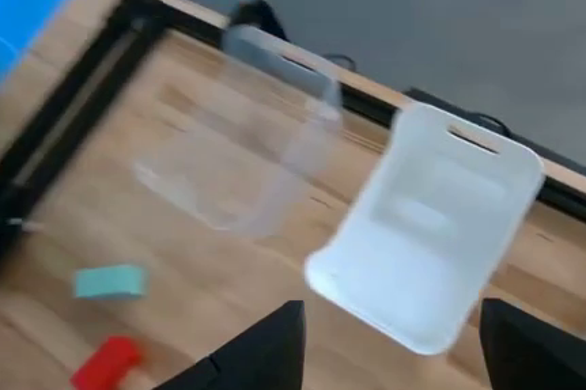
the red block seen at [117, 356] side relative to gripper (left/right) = Left
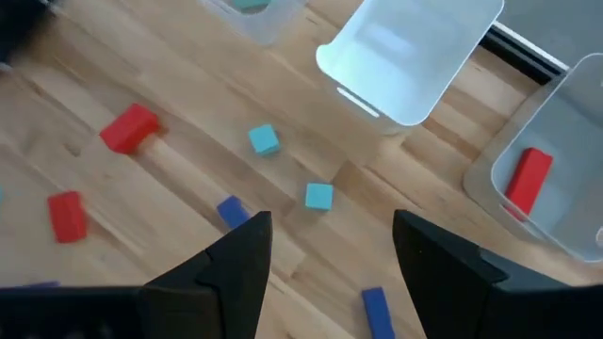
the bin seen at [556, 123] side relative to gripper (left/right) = Right
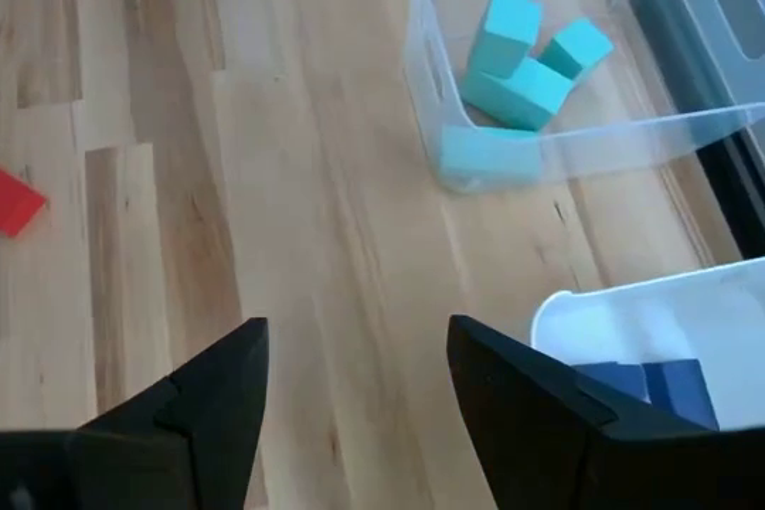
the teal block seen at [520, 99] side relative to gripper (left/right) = Right
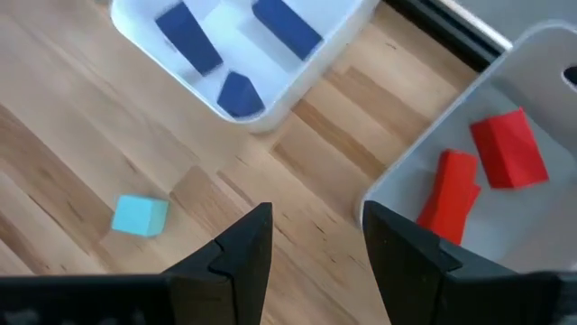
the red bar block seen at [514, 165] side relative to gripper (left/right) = Right
